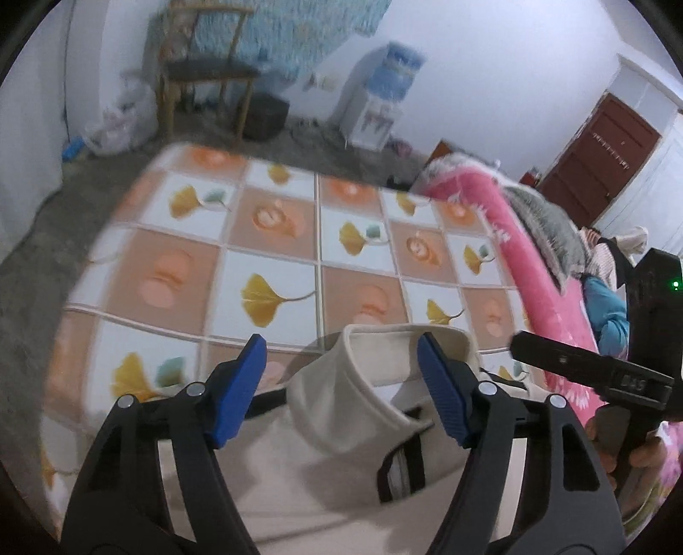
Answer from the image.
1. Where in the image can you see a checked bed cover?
(273, 273)
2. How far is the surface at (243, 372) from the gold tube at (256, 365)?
Not in this picture
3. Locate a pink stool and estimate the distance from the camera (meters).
Can't see any pink stool
